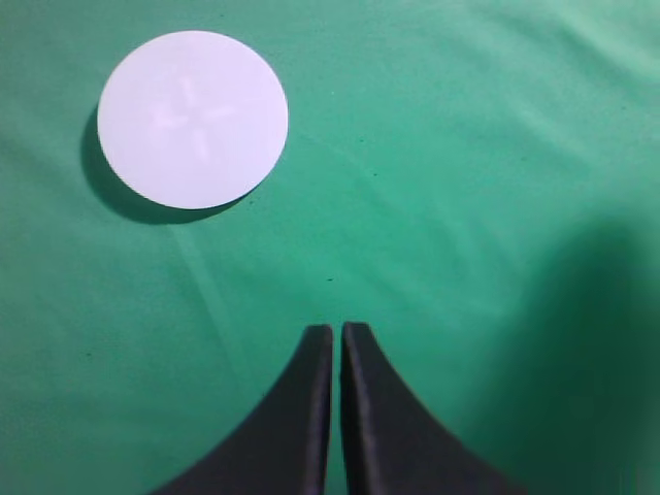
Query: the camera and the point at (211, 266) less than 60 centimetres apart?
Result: yes
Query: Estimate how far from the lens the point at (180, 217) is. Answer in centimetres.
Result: 32.4 centimetres
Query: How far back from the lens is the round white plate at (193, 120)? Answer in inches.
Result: 12.8 inches
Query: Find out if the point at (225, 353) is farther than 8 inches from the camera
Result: yes
